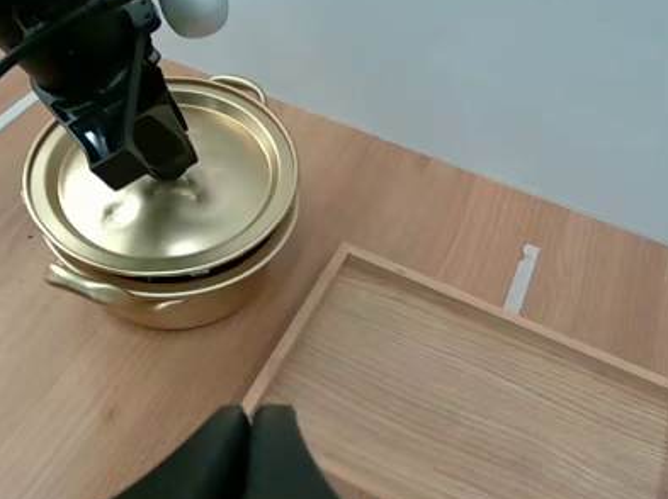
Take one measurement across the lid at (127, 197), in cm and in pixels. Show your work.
Real span: about 17.3 cm
Opposite edges: (40, 230), (289, 137)
Span in the image = sqrt((289 - 40)^2 + (230 - 137)^2) = 266 px
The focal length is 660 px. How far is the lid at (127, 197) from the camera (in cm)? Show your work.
Distance = focal length * real span / span in the image = 660 * 17.3 / 266 = 42.9 cm
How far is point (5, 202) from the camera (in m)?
0.501
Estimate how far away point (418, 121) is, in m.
0.559
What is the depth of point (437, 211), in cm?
53.7
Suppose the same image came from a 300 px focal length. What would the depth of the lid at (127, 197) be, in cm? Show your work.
Distance = focal length * real span / span in the image = 300 * 17.3 / 266 = 19.5 cm
